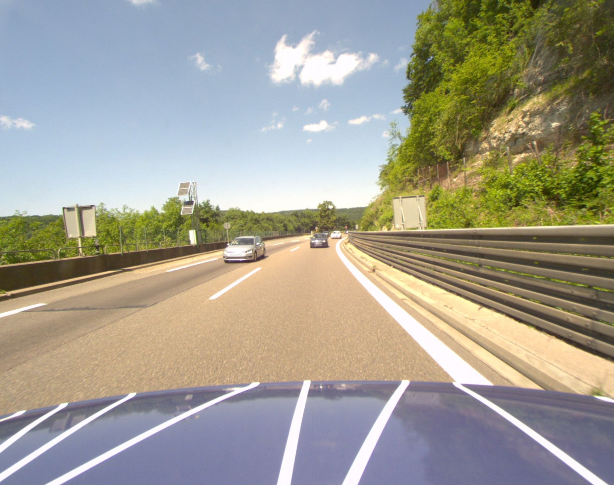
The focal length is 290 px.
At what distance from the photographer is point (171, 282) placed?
1077 cm

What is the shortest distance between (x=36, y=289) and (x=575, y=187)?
15726 mm

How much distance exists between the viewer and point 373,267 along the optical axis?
1158cm

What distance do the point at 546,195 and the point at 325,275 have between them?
7.70 m

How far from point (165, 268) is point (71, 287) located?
5.26 meters

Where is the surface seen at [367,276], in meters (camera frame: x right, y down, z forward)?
(2.17, 1.20, 10.47)

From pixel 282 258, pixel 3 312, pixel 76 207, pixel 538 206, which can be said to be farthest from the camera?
pixel 282 258

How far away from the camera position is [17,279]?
8587 mm

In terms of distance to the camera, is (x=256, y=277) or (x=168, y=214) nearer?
(x=256, y=277)

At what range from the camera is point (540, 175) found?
30.5 feet

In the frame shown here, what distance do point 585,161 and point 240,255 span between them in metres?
13.7

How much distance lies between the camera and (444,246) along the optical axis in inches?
242

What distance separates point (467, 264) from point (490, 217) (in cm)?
625

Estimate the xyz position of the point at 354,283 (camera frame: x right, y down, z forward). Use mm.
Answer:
(1496, 1277, 9143)

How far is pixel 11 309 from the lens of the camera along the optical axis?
7172mm

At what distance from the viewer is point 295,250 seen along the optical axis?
26.0 m

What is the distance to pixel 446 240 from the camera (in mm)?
6017

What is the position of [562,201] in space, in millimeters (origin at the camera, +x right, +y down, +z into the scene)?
(6939, -1113, 7883)

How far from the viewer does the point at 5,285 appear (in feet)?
27.0

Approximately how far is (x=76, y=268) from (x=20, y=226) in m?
7.27

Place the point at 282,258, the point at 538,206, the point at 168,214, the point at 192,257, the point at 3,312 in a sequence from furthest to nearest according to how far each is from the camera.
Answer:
the point at 168,214
the point at 192,257
the point at 282,258
the point at 538,206
the point at 3,312

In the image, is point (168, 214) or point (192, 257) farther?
point (168, 214)

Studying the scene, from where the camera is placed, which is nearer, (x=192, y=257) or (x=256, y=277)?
(x=256, y=277)
